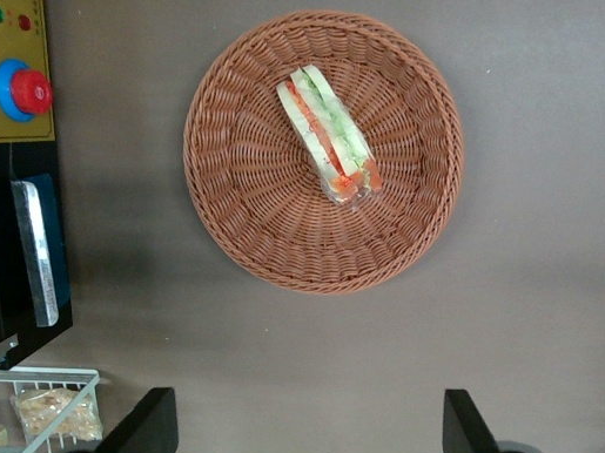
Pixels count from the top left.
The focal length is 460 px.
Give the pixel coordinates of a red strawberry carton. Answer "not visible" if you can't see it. not visible
